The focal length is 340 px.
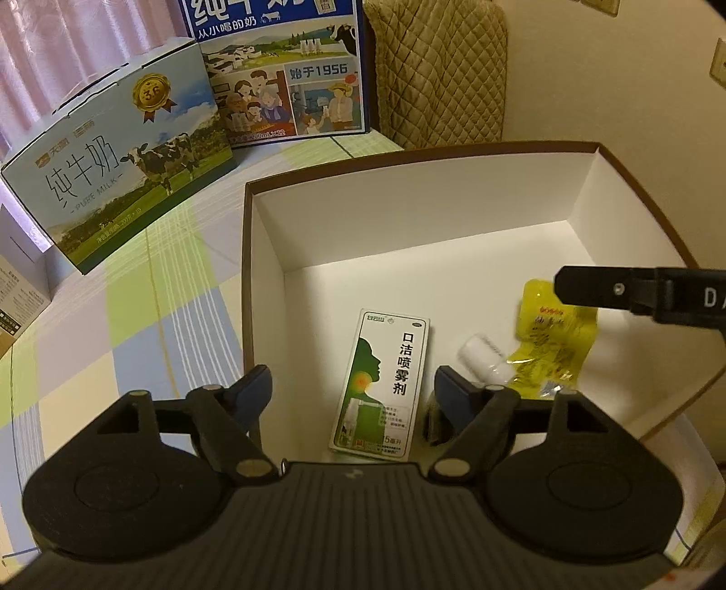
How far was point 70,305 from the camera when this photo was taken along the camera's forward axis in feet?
1.09

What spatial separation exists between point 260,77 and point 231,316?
0.32 meters

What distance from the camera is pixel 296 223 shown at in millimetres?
280

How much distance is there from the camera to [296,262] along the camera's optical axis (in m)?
0.32

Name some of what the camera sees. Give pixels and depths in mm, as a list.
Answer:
- checked tablecloth [136,327]: 310 mm
- quilted tan cover [435,73]: 536 mm
- yellow packet [551,345]: 250 mm
- small white bottle [483,363]: 242 mm

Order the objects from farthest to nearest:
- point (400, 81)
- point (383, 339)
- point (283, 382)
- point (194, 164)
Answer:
point (400, 81), point (194, 164), point (383, 339), point (283, 382)

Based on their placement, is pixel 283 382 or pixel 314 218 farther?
pixel 314 218

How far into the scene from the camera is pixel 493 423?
0.08 meters

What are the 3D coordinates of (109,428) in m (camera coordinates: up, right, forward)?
(-0.038, -0.066, 0.068)

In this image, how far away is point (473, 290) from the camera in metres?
0.31

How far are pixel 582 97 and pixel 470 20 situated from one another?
0.29 m

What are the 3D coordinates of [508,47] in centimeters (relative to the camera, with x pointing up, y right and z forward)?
(57.9, 36.9, 59.5)

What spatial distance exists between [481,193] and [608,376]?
0.21 meters

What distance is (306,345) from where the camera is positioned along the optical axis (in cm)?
28.8

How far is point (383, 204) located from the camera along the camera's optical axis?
283mm

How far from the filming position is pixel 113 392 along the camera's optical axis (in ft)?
0.88

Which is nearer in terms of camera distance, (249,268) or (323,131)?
(249,268)

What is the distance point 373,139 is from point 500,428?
45.7 cm
